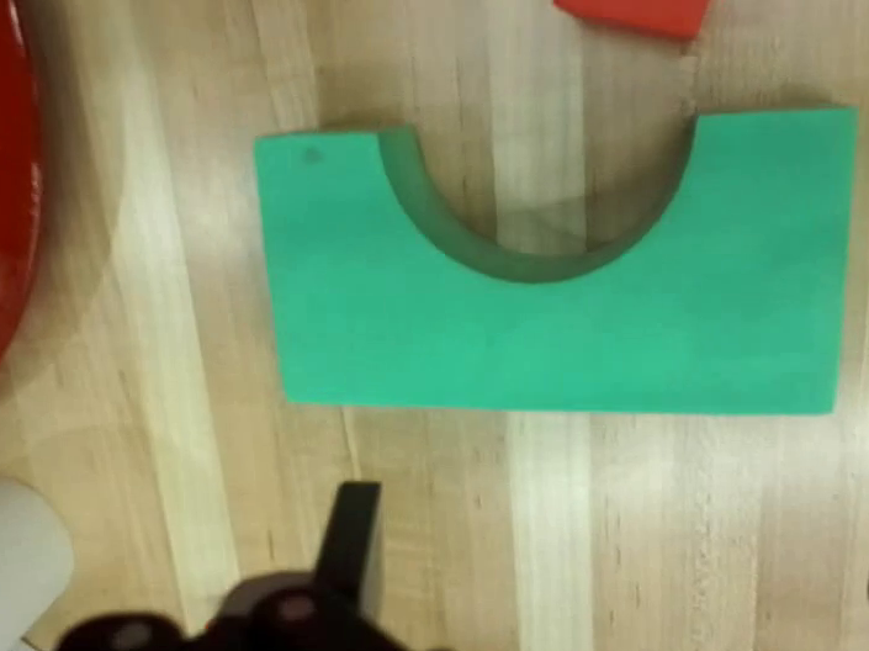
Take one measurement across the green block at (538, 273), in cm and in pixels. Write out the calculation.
Actual size ≈ 15.0 cm
Endpoints: (271, 286), (846, 259)
Size in pixels = √((846 - 271)² + (286 - 259)²) = 576 px
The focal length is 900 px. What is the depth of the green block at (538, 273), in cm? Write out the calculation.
Distance from the camera = focal length × actual size / size in pixels = 900 × 15.0 / 576 = 23.4 cm
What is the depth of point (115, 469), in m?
0.337
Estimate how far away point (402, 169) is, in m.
0.248
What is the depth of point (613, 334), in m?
0.237
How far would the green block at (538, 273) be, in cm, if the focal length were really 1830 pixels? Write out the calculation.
Distance from the camera = focal length × actual size / size in pixels = 1830 × 15.0 / 576 = 47.7 cm
